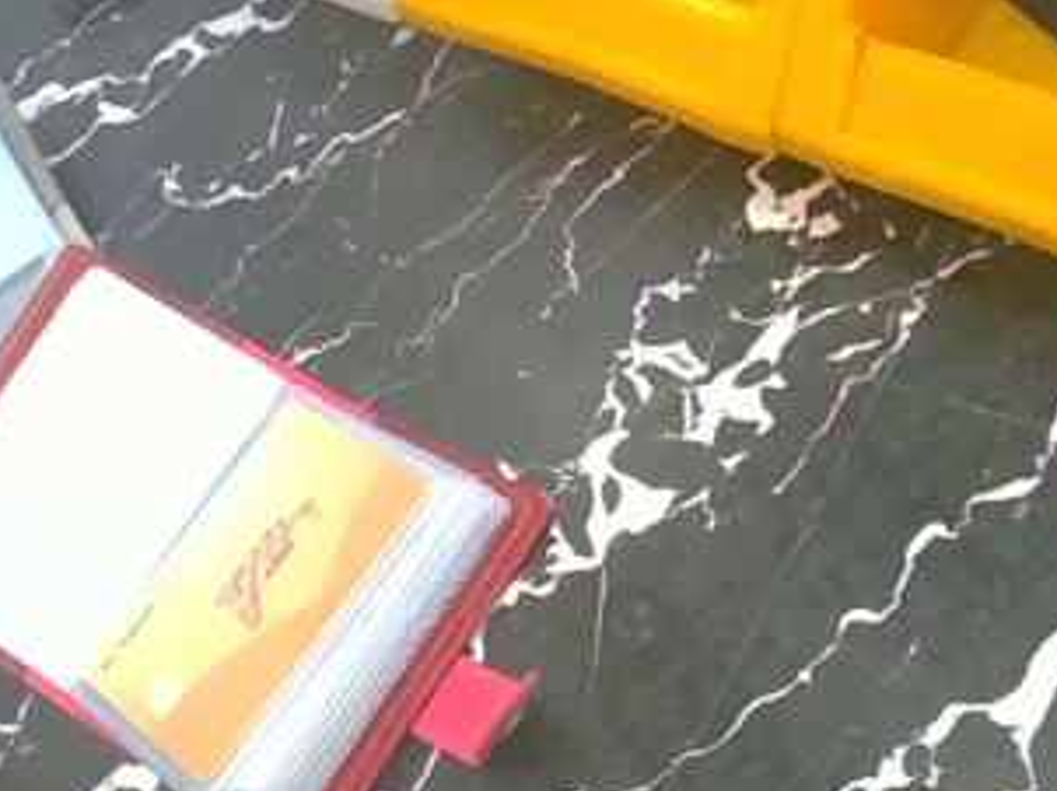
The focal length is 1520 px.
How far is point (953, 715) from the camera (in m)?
0.304
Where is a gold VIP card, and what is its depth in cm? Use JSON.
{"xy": [313, 505], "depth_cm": 35.9}
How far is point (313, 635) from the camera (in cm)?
34.4
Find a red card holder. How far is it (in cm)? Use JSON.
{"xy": [456, 698], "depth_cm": 34.5}
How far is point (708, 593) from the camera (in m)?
0.335
